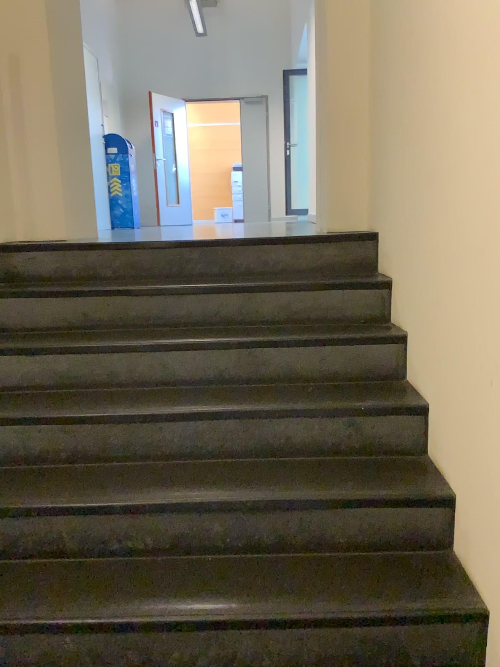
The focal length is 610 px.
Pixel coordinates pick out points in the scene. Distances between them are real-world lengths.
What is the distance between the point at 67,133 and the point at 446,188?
6.80ft

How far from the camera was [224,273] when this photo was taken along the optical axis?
101 inches

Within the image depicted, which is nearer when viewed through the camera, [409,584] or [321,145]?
[409,584]

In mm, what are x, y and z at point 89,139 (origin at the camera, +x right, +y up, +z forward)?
(-859, 1043, 3281)

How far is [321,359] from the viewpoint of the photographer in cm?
216

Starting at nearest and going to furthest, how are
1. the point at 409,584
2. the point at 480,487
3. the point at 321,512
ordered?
the point at 480,487
the point at 409,584
the point at 321,512

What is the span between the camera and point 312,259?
261 cm

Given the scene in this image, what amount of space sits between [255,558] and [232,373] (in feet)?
2.27

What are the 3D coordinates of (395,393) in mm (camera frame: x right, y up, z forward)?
(486, -200, 2037)

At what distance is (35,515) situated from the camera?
5.62 feet

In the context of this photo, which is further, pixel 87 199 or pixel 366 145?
pixel 87 199

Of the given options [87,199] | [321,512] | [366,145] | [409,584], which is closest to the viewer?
[409,584]

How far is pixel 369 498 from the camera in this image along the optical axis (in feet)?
5.49

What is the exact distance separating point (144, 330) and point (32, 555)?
3.07ft

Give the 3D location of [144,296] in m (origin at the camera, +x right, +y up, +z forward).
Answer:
(-0.42, 0.15, 2.44)

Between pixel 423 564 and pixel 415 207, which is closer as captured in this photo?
pixel 423 564

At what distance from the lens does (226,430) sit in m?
1.91

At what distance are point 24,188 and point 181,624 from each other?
2.07 meters

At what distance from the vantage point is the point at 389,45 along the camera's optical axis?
2.26 metres

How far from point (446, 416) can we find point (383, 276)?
3.16ft

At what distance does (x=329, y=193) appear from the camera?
2907 mm

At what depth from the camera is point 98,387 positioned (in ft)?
6.94

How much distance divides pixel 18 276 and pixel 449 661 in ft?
7.03
